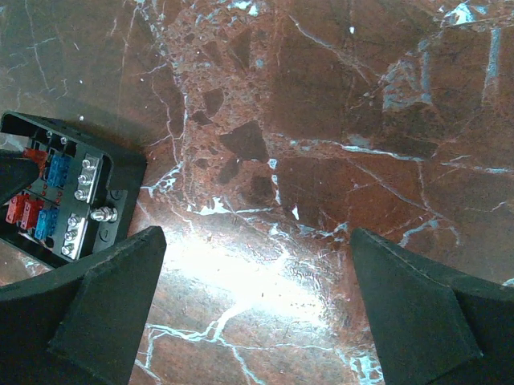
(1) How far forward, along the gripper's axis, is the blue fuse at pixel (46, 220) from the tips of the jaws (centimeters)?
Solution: around 3.4 centimeters
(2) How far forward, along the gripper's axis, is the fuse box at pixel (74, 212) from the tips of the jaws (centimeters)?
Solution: around 3.6 centimeters
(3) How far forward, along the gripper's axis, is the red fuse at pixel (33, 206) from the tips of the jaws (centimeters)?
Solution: around 4.2 centimeters
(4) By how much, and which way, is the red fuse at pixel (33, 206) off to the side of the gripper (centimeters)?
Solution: left by 14.1 centimeters
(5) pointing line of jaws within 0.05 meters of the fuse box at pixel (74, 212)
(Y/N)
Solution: N
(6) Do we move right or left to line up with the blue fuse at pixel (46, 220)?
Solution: left
